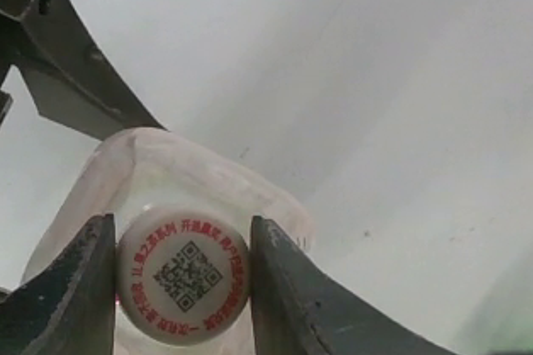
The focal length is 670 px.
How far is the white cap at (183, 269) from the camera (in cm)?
13.9
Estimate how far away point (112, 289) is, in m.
0.131
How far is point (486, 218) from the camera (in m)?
0.455
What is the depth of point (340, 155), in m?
0.485
